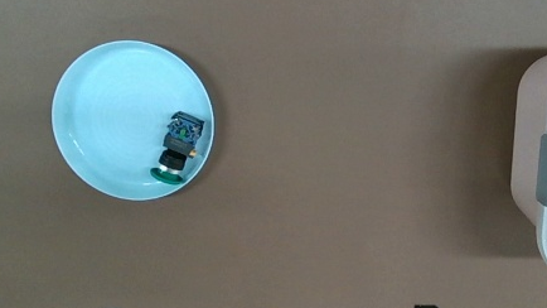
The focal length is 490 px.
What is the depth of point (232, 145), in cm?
57.9
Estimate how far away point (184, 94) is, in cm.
56.4
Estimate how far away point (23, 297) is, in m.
0.617
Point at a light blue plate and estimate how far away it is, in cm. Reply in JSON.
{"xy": [117, 96], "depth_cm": 56.4}
